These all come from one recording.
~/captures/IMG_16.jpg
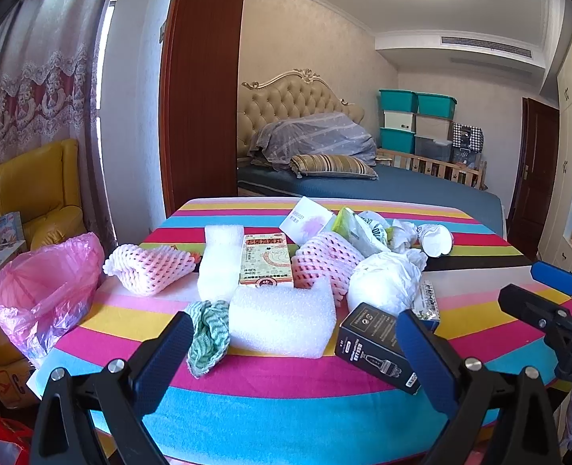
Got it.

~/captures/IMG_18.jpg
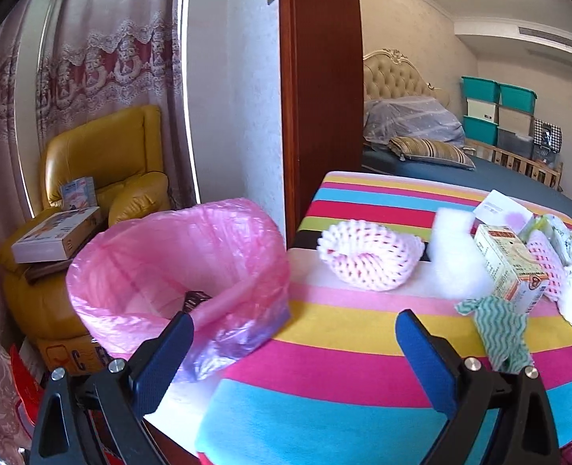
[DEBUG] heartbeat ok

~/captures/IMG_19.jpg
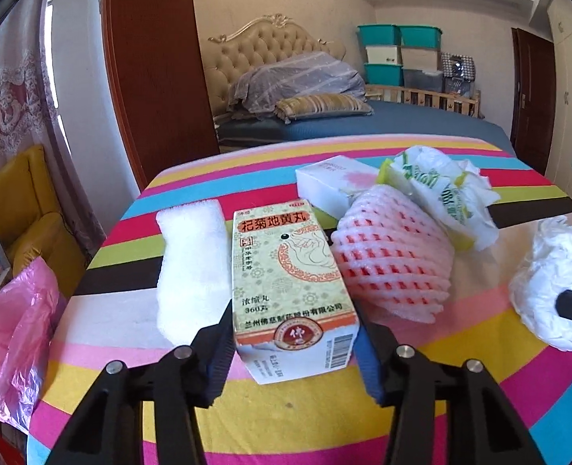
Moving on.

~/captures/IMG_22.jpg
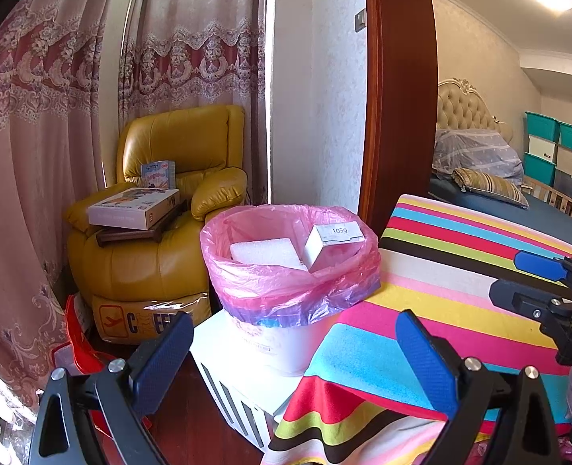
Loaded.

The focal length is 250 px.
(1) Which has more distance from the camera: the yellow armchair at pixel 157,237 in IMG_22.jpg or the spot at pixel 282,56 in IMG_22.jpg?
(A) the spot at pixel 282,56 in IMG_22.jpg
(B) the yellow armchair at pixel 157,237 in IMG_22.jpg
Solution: (A) the spot at pixel 282,56 in IMG_22.jpg
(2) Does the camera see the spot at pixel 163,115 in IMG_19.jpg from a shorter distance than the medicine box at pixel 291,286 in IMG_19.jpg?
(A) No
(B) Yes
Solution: (A) No
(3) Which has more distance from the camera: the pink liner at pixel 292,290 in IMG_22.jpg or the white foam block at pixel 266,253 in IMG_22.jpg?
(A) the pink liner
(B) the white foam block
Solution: (B) the white foam block
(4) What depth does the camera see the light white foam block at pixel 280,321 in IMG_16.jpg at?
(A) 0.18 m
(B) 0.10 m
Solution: (A) 0.18 m
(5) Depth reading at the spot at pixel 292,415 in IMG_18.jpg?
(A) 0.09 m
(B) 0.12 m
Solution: (B) 0.12 m
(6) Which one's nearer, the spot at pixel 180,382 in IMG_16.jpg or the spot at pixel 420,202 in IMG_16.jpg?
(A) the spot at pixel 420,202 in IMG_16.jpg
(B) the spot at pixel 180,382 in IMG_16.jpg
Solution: (B) the spot at pixel 180,382 in IMG_16.jpg
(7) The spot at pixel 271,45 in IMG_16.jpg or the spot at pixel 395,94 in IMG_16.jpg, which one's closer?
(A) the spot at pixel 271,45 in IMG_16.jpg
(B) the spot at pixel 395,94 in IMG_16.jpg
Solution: (A) the spot at pixel 271,45 in IMG_16.jpg
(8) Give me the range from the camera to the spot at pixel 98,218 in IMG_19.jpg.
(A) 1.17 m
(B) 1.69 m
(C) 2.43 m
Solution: (A) 1.17 m
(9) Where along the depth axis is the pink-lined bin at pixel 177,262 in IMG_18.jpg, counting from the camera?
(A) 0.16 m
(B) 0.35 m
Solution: (B) 0.35 m
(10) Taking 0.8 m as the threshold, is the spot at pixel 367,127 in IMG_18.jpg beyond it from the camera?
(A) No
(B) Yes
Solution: (B) Yes
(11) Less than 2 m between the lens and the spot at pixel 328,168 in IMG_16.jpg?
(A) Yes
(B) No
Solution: (A) Yes
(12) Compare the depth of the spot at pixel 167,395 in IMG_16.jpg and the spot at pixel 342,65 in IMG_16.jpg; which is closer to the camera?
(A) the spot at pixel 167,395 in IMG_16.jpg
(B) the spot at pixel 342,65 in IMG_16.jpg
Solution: (A) the spot at pixel 167,395 in IMG_16.jpg
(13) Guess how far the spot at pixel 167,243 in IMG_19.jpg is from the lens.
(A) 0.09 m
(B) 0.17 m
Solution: (B) 0.17 m
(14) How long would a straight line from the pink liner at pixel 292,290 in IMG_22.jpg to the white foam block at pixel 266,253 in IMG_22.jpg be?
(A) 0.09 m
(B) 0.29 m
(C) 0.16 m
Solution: (A) 0.09 m
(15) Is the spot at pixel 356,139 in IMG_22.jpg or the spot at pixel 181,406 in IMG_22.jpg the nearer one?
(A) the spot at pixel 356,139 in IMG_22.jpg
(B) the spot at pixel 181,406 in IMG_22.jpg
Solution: (B) the spot at pixel 181,406 in IMG_22.jpg
